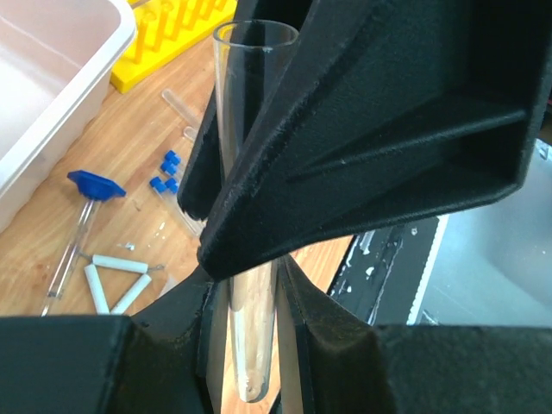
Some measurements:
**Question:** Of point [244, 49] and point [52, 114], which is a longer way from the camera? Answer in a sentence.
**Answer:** Depth comparison of point [244, 49] and point [52, 114]: the farther is point [52, 114].

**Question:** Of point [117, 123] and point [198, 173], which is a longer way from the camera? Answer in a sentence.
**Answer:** Depth comparison of point [117, 123] and point [198, 173]: the farther is point [117, 123].

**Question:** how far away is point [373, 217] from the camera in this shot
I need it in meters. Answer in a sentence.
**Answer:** The camera sees point [373, 217] at a depth of 0.096 m.

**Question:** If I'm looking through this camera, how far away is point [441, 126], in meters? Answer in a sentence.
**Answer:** Relative to the camera, point [441, 126] sits at a depth of 0.079 m.

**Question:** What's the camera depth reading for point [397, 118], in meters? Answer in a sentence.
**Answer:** Looking through the camera, point [397, 118] is about 0.083 m away.

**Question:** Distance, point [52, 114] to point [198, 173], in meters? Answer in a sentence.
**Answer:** The distance of point [52, 114] from point [198, 173] is about 0.212 m.

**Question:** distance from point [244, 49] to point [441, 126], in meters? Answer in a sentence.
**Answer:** Going straight from point [244, 49] to point [441, 126] covers 0.045 m.

